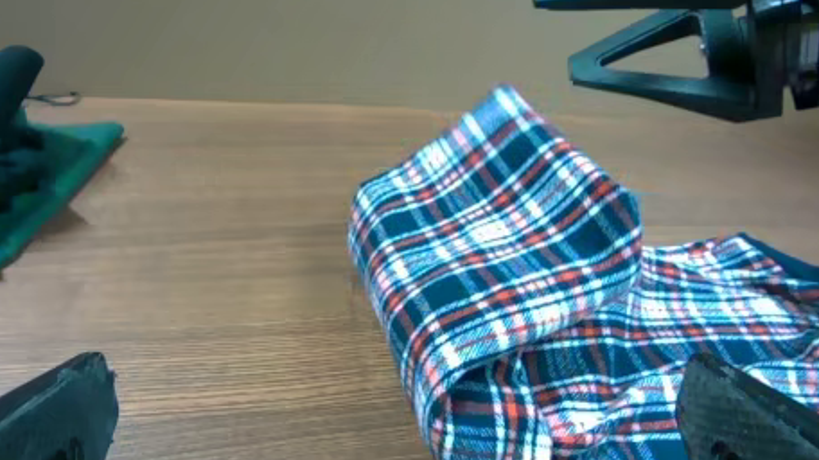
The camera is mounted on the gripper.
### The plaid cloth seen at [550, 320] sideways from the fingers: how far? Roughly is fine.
Right: 3 inches.

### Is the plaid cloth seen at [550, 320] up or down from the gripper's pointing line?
Down.

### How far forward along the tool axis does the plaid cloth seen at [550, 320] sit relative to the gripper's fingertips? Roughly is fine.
~6 inches.

